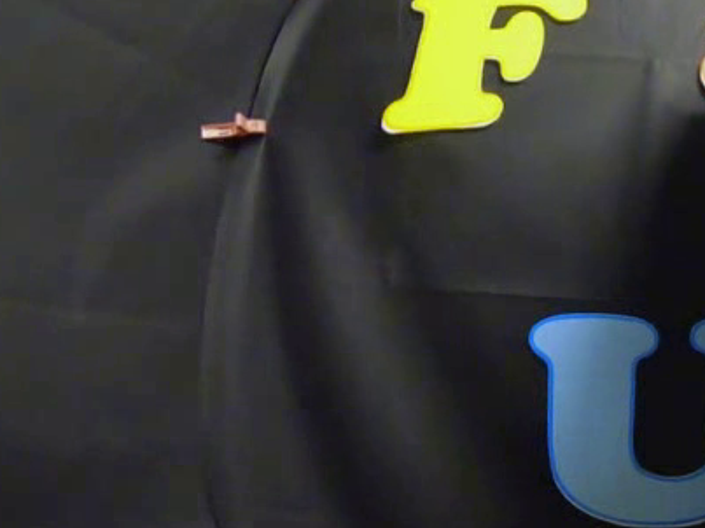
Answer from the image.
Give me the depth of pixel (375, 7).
876 millimetres
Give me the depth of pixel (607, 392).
558 millimetres
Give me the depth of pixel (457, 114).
745 millimetres
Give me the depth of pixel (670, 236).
555 millimetres
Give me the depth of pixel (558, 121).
664 millimetres
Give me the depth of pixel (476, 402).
648 millimetres
